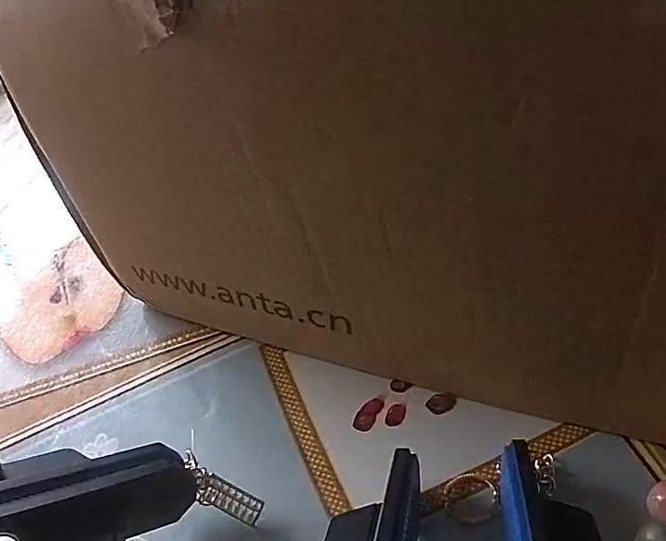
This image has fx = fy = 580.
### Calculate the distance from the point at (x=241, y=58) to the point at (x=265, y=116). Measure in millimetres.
12 mm

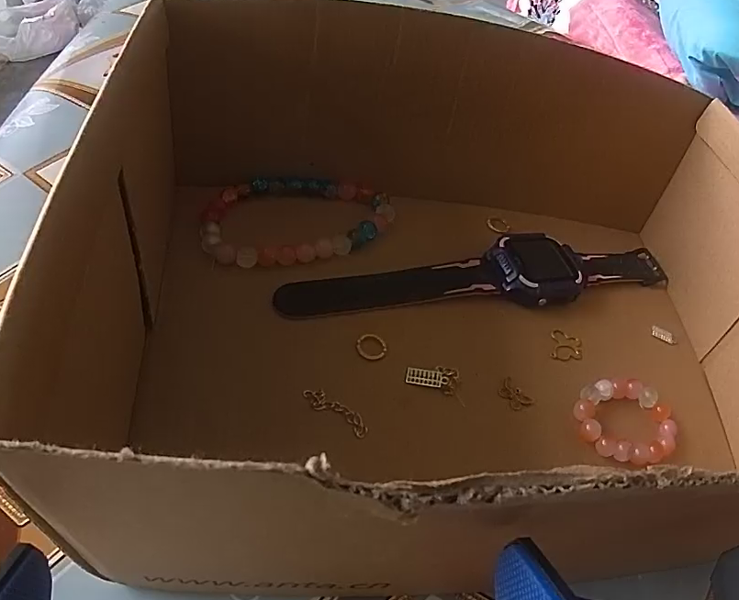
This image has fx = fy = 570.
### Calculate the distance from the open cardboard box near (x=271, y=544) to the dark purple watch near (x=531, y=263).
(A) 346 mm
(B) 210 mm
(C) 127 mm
B

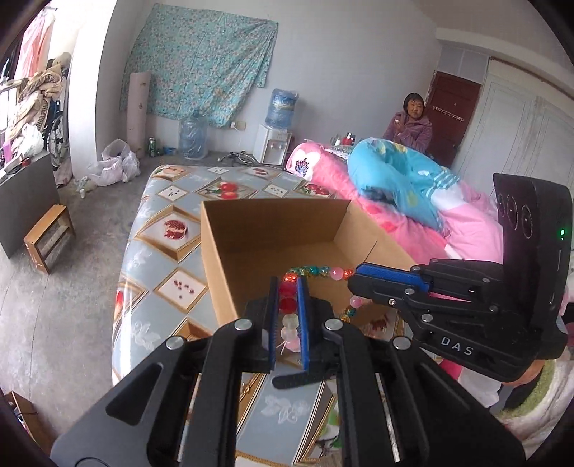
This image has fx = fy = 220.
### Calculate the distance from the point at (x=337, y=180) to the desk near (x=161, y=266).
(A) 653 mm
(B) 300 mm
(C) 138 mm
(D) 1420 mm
A

